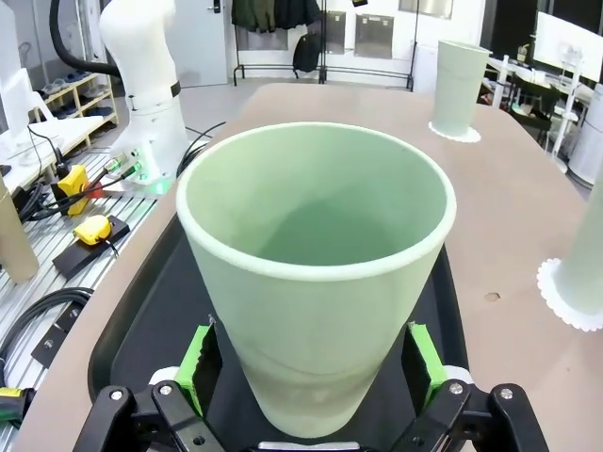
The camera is 0.213 m above the table.
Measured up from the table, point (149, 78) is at 0.079 m.
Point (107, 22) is 0.207 m above the table.
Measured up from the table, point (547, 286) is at 0.000 m.
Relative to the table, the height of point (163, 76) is 0.075 m.
